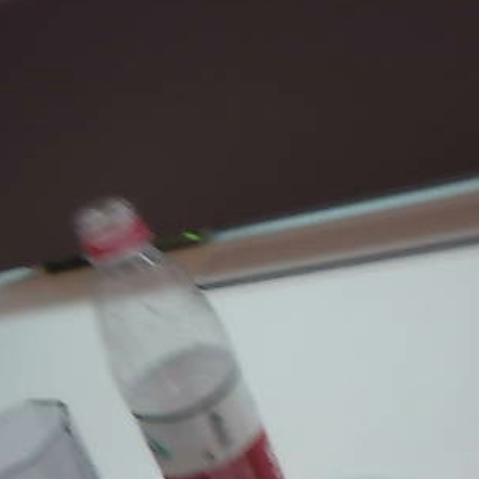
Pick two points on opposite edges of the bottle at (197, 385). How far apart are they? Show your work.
Actual size: about 5.8 cm
Endpoints: (133, 412), (238, 369)
Size in pixels = sqrt((238 - 133)^2 + (412 - 369)^2) = 113 px
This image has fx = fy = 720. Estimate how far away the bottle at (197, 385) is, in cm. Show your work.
Distance = focal length * actual size / size in pixels = 720 * 5.8 / 113 = 37.0 cm
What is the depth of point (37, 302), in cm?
98.8
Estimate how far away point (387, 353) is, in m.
0.590
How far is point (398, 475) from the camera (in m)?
0.464
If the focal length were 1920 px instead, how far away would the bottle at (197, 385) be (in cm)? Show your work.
Distance = focal length * actual size / size in pixels = 1920 * 5.8 / 113 = 98.5 cm
